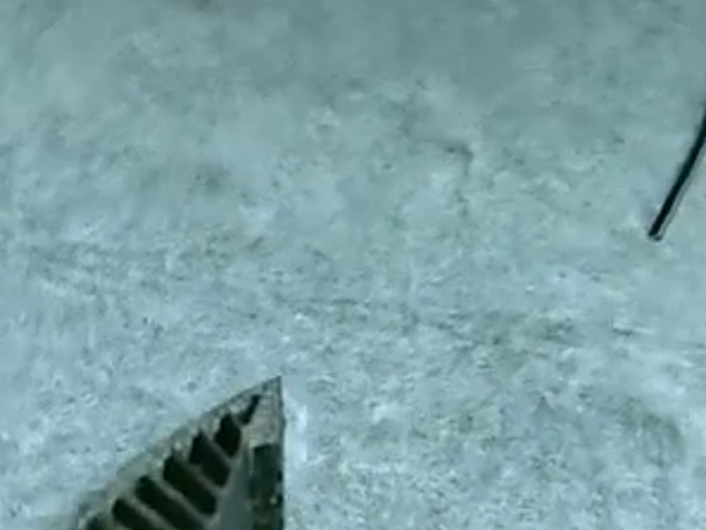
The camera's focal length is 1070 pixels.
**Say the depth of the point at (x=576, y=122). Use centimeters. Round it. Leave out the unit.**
35

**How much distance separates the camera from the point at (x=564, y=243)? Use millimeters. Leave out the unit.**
344

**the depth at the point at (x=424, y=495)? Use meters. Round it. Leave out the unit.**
0.32

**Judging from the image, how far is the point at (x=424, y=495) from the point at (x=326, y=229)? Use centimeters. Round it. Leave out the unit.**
9

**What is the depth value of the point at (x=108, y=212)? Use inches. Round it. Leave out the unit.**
13

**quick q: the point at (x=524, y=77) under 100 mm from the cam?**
No.

